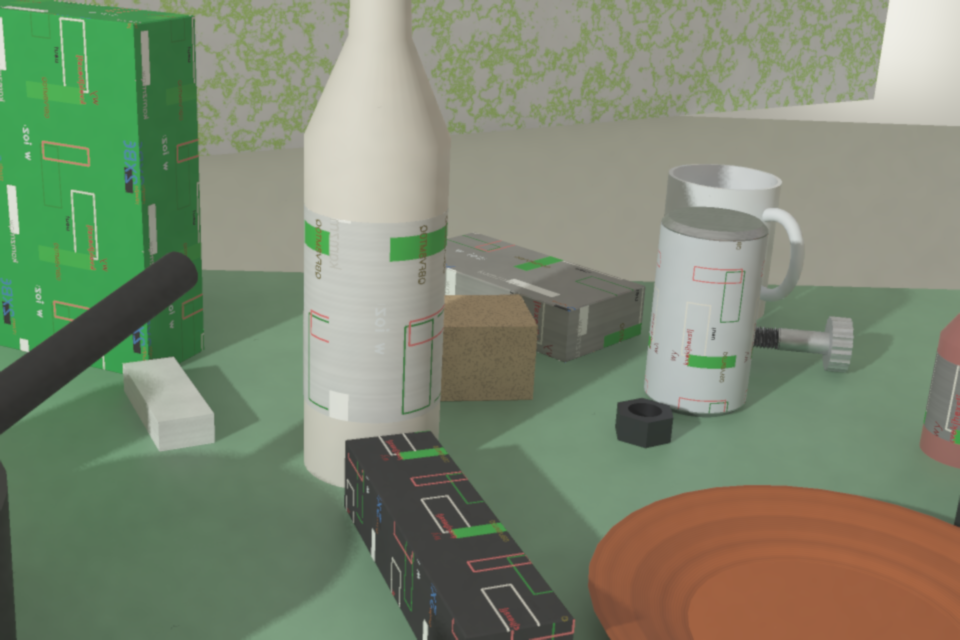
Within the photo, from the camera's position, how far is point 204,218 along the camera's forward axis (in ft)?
10.940

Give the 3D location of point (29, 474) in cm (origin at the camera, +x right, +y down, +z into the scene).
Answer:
(-24.3, 8.3, 66.7)

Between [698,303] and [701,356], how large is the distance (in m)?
0.034

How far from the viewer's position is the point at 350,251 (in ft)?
2.048

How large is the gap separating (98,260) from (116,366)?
7.1 centimetres

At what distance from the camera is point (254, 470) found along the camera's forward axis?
0.684 metres

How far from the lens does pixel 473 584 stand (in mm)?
514

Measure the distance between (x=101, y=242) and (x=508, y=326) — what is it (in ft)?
0.853

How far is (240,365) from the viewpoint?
0.825m

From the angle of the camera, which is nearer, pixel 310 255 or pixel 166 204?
pixel 310 255

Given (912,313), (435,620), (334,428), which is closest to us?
(435,620)

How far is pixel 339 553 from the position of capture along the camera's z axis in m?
0.607

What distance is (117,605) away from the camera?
556 millimetres

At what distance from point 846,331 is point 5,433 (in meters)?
0.545

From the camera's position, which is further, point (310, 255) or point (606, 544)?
point (310, 255)

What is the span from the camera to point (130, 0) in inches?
147.25

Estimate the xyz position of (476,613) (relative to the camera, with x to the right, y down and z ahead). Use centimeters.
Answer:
(-0.1, 11.7, 49.4)
